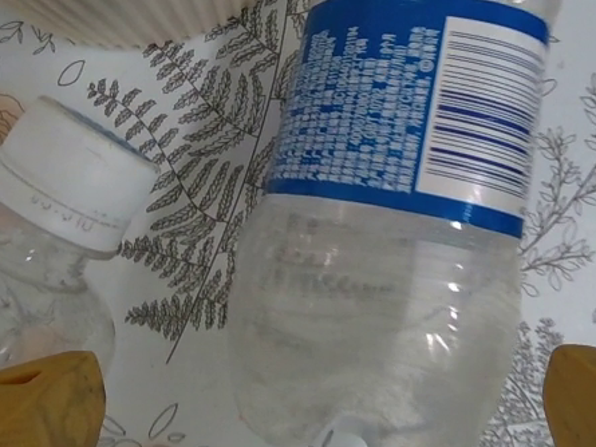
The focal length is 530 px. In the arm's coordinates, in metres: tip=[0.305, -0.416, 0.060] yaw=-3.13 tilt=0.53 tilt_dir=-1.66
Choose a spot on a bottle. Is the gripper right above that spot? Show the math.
Bottle: at (377, 296)
Going straight down, the gripper lands at: (323, 375)
Error right in the image ≈ 0.009 m
Error up in the image ≈ 0.014 m
Image right, in the arm's axes = (cos(yaw), sin(yaw)) = (cos(-3.13), sin(-3.13)) = (-1.000, -0.012)
Image up, in the arm's axes = (-sin(yaw), cos(yaw)) = (0.012, -1.000)
Move = error right * image right + error up * image up = 0.009 * (-1.000, -0.012) + 0.014 * (0.012, -1.000) = (-0.009, -0.014) m
Target = tip + move = (0.305, -0.416) + (-0.009, -0.014) = (0.296, -0.430) m
Length of the move = sqrt((-0.009)^2 + (-0.014)^2) = 0.017 m
Lined up (within 0.02 m)? 0.017 < 0.02, so yes
